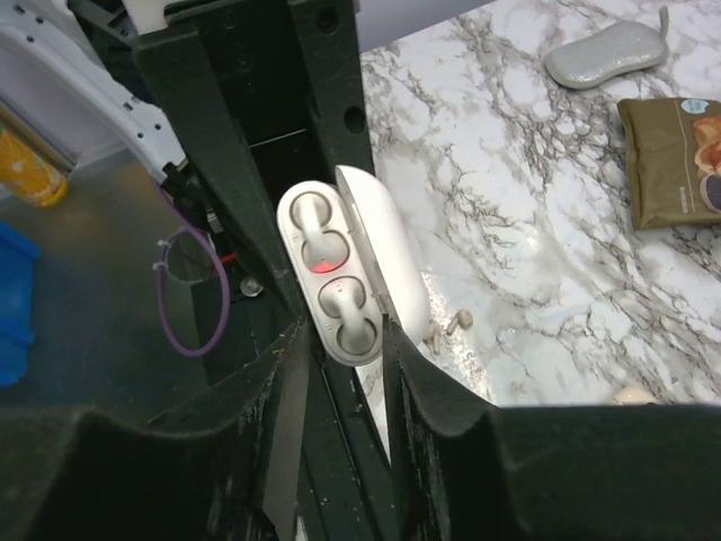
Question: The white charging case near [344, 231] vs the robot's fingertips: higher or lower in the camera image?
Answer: Higher

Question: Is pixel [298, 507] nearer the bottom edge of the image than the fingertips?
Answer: Yes

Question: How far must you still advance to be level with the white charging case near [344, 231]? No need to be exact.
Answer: 3 cm

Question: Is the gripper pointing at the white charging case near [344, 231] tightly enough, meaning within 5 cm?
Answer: Yes

